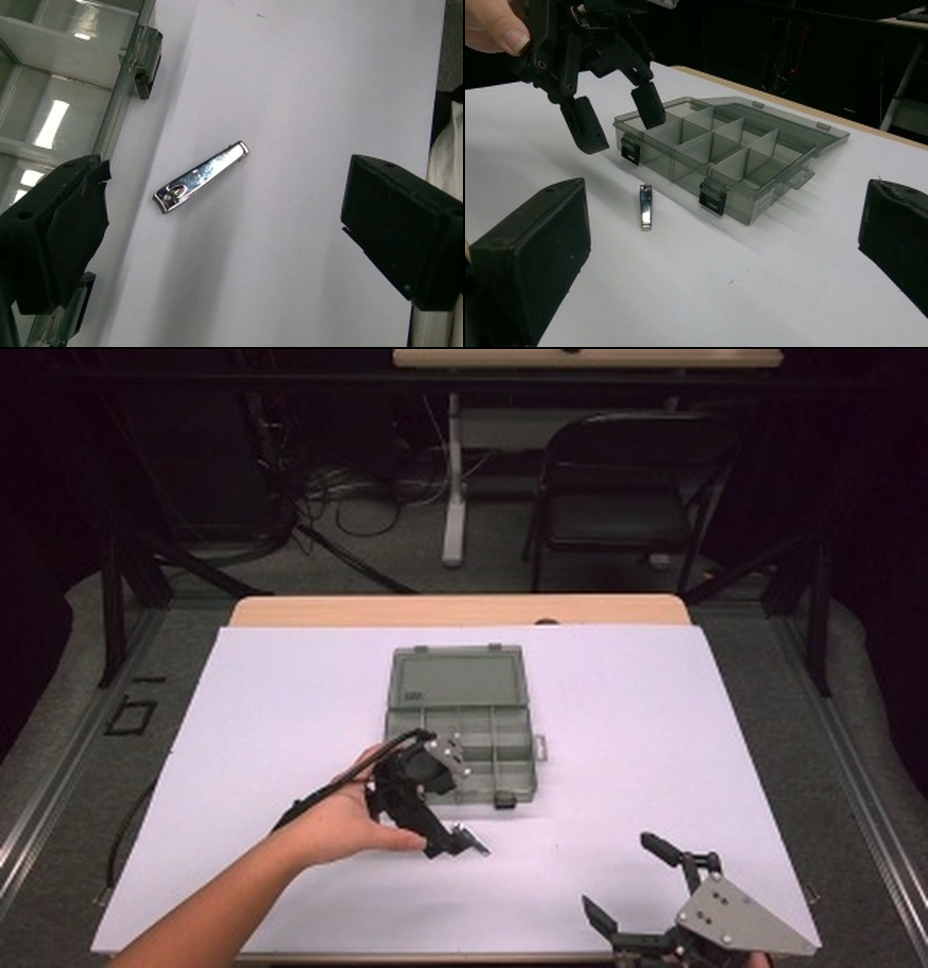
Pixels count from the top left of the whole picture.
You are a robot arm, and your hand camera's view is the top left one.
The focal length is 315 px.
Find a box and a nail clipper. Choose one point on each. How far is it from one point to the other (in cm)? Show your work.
Box: pixel (116, 109), depth ≈ 13.1 cm
Nail clipper: pixel (201, 175), depth ≈ 16.2 cm
Offset in the image plane ≈ 4.5 cm
Depth offset = 16.2 - 13.1 = 3.1 cm
Straight-line distance = √(offset in the image plane² + depth offset²) = √(4.5² + 3.1²) = 5.5 cm
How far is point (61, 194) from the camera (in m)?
0.076
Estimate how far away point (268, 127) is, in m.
0.179
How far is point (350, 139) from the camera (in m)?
0.185
